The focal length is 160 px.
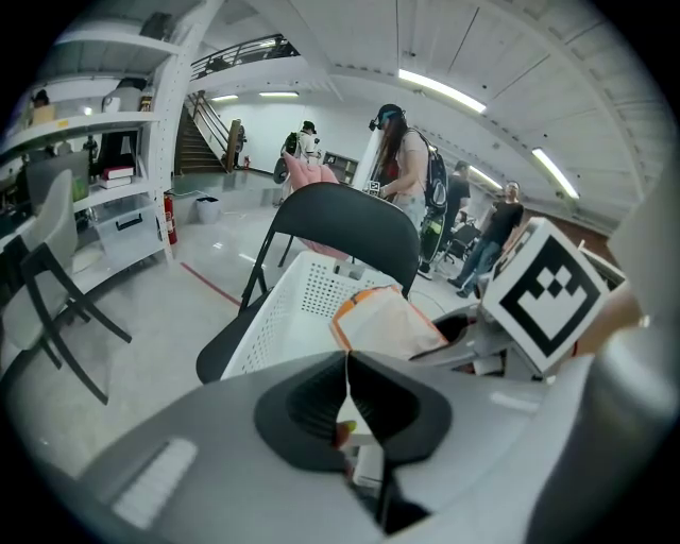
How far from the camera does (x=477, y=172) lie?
10.698 ft

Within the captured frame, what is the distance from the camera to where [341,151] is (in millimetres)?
3359

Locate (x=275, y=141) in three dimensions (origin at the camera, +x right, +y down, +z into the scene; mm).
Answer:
(-1880, -3519, 3454)

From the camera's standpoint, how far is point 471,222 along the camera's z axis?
9.918 feet

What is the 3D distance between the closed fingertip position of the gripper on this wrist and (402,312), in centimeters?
6.1

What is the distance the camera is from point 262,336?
21.8 centimetres

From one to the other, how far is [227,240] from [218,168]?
3195 millimetres

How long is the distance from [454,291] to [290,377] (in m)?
2.658

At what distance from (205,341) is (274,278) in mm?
647

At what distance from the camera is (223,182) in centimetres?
242.4

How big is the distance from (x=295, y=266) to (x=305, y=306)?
17.0cm

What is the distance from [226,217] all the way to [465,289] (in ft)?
11.314

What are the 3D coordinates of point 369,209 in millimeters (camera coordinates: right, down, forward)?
(68, -171, 427)

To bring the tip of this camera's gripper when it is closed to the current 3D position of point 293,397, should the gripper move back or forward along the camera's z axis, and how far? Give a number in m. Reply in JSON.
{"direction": "back", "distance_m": 0.054}

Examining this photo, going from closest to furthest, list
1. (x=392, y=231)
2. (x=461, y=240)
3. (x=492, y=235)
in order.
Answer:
(x=392, y=231) < (x=492, y=235) < (x=461, y=240)

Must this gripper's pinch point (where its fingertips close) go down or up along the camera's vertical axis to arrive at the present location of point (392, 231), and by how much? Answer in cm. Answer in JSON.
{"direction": "up", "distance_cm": 16.3}

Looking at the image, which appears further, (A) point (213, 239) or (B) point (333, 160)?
(B) point (333, 160)

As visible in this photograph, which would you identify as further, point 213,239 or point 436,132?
point 436,132

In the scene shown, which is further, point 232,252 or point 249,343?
point 232,252

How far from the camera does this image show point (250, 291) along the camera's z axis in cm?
44.6

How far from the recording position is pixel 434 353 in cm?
12.4

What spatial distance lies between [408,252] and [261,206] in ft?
8.756

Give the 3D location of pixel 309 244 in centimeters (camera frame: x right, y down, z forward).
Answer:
(-25.4, -18.9, 113.3)

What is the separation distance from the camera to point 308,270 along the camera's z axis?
16.06 inches

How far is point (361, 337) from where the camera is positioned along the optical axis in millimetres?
138

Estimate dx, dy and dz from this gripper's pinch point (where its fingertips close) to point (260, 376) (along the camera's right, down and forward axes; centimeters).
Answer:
(-4.7, -0.4, -4.8)

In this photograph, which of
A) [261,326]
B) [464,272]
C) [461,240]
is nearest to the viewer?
[261,326]
